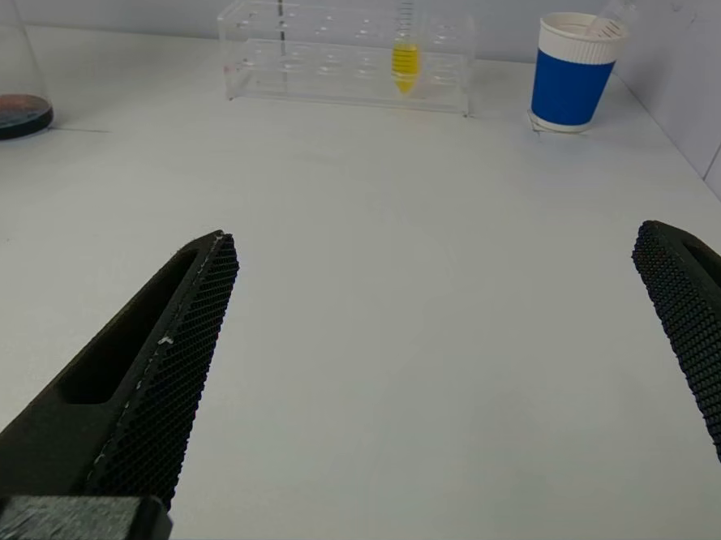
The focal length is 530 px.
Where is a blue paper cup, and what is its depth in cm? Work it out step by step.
Pixel: (576, 60)
Edge pixels: (572, 131), (585, 14)
Size in the image = √((585 − 572)² + (131 − 14)²) = 118 px
Actual size ≈ 11.0 cm
Depth = focal length × actual size / size in the image = 530 × 11.0 / 118 = 49.4 cm
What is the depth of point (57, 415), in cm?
7.5
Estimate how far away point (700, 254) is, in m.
0.106
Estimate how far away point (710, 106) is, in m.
0.445
